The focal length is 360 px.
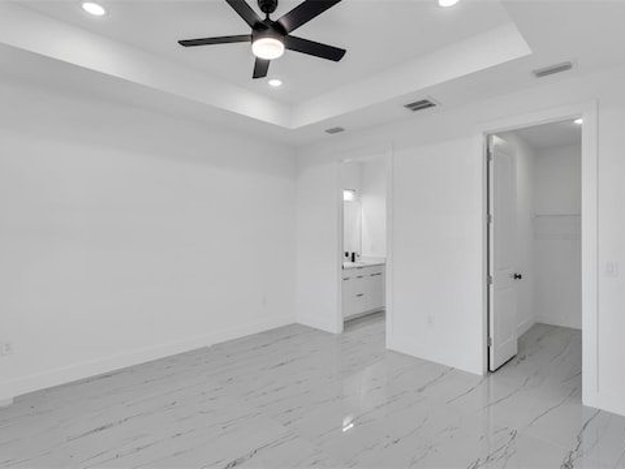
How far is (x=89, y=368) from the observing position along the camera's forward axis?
3.47 meters

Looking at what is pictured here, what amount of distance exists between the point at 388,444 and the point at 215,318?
9.01ft

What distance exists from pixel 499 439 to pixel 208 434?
200 centimetres

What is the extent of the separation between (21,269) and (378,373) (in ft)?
11.3

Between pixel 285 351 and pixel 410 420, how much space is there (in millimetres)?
1852

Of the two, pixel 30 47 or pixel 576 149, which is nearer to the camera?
pixel 30 47

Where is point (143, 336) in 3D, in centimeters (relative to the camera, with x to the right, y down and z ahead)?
(-185, 112, 389)

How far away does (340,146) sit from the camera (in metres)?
4.91

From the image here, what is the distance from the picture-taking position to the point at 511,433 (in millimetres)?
2593

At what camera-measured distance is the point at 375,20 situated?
2769 mm

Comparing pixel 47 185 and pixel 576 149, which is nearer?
pixel 47 185

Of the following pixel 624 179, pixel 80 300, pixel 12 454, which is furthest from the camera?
pixel 80 300

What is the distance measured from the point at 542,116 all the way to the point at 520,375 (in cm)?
244

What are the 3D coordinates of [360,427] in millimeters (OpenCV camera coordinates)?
(340, 1401, 2642)

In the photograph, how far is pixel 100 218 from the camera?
359cm

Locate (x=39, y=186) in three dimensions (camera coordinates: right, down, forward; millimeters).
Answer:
(-2483, -433, 3204)

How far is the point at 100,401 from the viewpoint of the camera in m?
2.97

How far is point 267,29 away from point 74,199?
8.20 ft

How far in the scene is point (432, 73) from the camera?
3.26m

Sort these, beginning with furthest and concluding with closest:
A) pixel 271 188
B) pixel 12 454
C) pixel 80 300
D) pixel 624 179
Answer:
pixel 271 188 → pixel 80 300 → pixel 624 179 → pixel 12 454

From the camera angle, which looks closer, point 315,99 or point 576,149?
point 315,99

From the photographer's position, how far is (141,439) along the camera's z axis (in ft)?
8.02

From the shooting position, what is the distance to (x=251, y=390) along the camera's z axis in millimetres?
3242
